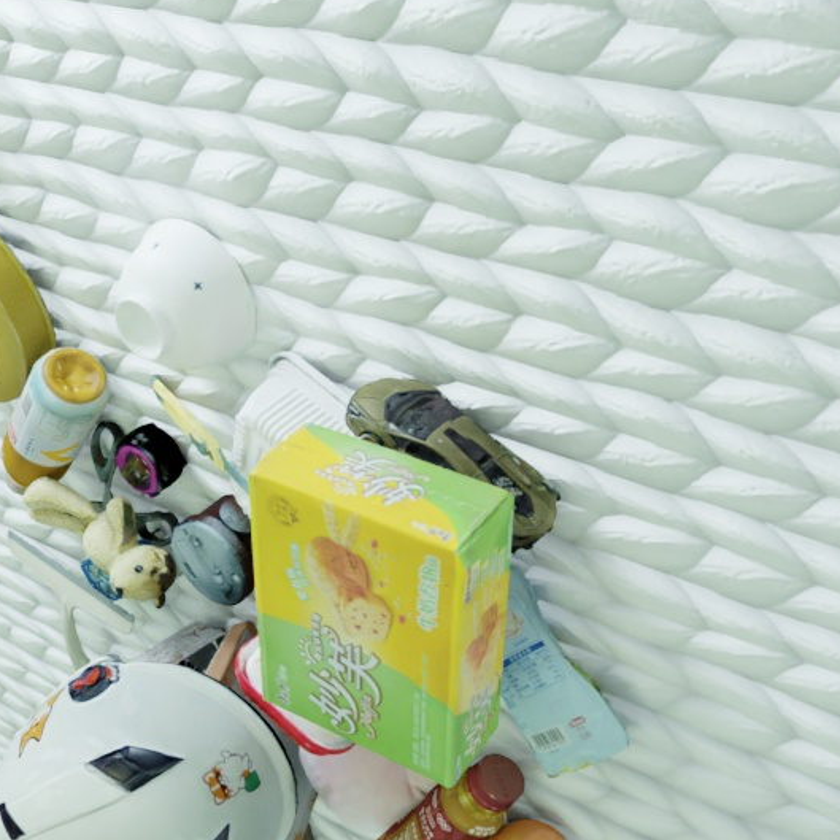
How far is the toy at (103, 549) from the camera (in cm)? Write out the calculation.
Edge pixels: (48, 478), (162, 607)
Actual span across the line of sight ≈ 14.9 cm
Span in the image = √((162 − 48)² + (607 − 478)²) = 172 px
Focal length ≈ 1460 px
Distance = focal length × actual span ÷ span in the image = 1460 × 14.9 ÷ 172 = 126.5 cm
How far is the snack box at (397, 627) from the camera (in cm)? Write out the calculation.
Edge pixels: (383, 447), (383, 757)
Actual span across the line of sight ≈ 20.3 cm
Span in the image = 757 − 447 = 310 px
Distance = focal length × actual span ÷ span in the image = 1460 × 20.3 ÷ 310 = 95.6 cm
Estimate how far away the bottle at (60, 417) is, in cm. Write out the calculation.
Edge pixels: (87, 353), (17, 486)
Actual span across the line of sight ≈ 13.2 cm
Span in the image = √((87 − 17)² + (486 − 353)²) = 150 px
Distance = focal length × actual span ÷ span in the image = 1460 × 13.2 ÷ 150 = 128.5 cm
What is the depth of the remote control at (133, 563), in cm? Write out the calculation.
Edge pixels: (80, 569), (176, 569)
Actual span across the line of sight ≈ 8.9 cm
Span in the image = 176 − 80 = 96 px
Distance = focal length × actual span ÷ span in the image = 1460 × 8.9 ÷ 96 = 135.4 cm
